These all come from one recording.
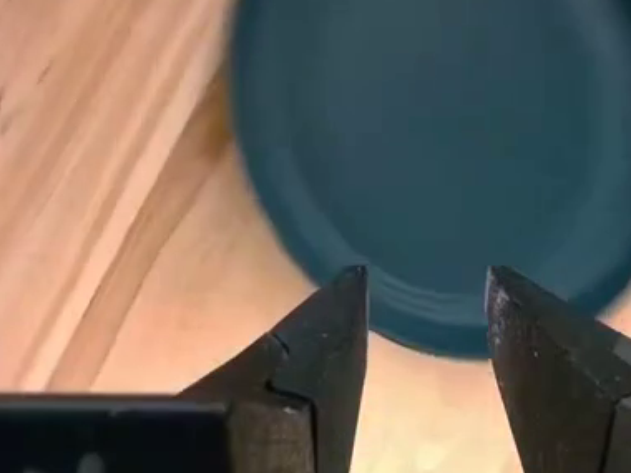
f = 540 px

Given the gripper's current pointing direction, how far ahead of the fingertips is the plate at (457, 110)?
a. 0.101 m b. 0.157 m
b
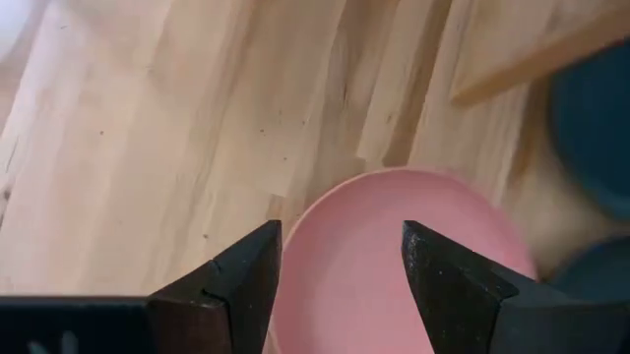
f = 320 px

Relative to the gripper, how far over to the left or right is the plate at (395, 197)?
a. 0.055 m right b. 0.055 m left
a
